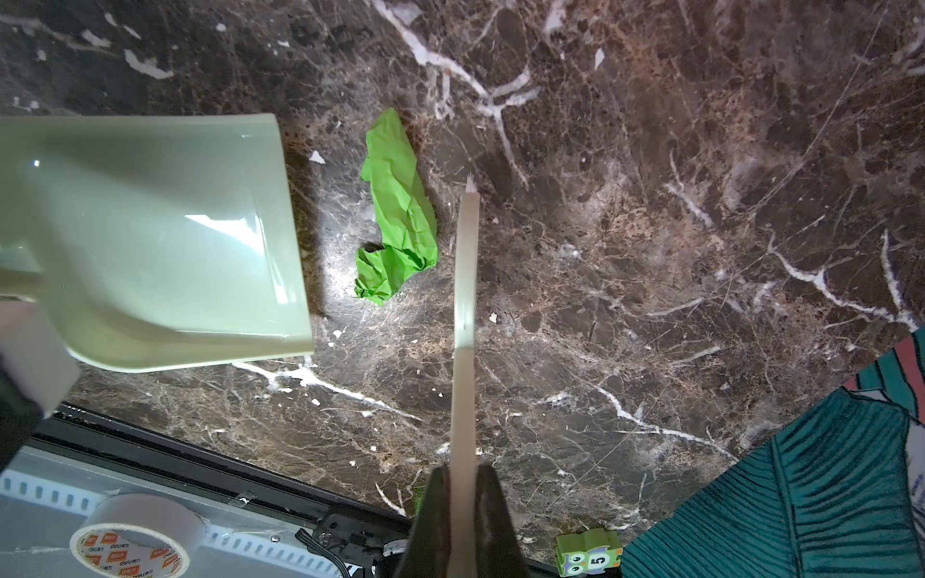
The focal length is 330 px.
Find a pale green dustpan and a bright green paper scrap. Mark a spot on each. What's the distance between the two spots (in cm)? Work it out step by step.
Pale green dustpan: pixel (149, 245), depth ~ 18.5 cm
Bright green paper scrap: pixel (406, 219), depth ~ 18.7 cm
Difference across the image ~ 14.6 cm
Depth difference = 18.7 - 18.5 = 0.2 cm
Straight-line distance = sqrt(difference across the image**2 + depth difference**2) = sqrt(14.6**2 + 0.2**2) = 14.6 cm
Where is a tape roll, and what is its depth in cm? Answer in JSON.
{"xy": [117, 538], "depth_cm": 30.9}
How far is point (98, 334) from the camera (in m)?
0.185
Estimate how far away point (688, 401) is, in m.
0.293
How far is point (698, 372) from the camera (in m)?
0.278
